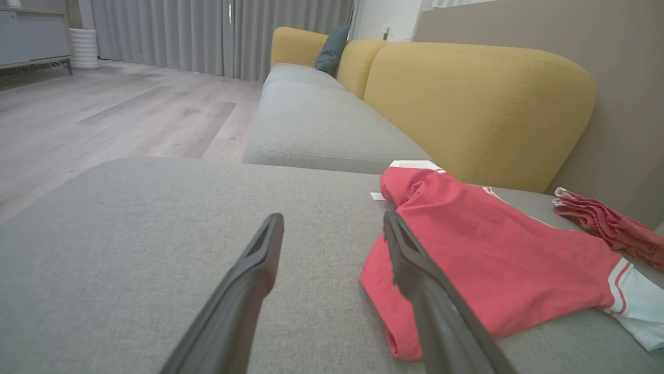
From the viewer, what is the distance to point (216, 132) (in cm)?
154.8

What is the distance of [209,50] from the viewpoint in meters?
3.18

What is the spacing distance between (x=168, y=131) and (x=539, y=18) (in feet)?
5.86

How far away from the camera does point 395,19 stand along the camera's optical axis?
6.437ft

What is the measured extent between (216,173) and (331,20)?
363.5 cm

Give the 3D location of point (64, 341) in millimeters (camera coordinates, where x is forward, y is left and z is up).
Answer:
(166, 189, -101)

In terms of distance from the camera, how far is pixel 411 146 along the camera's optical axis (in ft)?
2.65

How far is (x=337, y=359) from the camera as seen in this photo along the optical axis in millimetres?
191

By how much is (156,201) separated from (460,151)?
0.74 m

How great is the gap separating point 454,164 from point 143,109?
1.98m

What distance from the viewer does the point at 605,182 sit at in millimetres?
640

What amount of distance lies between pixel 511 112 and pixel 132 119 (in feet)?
6.23

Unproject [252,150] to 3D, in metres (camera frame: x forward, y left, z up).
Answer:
(0.649, 0.202, 0.123)

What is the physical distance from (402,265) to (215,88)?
305.0cm

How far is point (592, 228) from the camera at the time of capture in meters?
0.42

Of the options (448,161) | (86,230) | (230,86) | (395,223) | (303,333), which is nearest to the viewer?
(395,223)

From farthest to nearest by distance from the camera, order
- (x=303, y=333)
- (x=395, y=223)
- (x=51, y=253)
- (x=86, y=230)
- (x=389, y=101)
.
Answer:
1. (x=389, y=101)
2. (x=86, y=230)
3. (x=51, y=253)
4. (x=303, y=333)
5. (x=395, y=223)

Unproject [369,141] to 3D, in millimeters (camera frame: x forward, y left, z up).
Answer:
(735, -108, 167)

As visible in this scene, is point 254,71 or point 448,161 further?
point 254,71

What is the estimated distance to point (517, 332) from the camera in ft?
0.77

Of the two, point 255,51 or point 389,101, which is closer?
point 389,101

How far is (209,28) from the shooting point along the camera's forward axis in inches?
120.32
